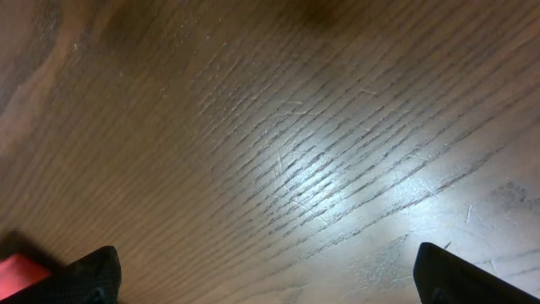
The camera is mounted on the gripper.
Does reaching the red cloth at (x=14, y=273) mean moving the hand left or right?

left

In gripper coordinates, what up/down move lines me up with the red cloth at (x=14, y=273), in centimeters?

down: 8.9 cm

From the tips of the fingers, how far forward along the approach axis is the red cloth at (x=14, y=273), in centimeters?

8.5 cm

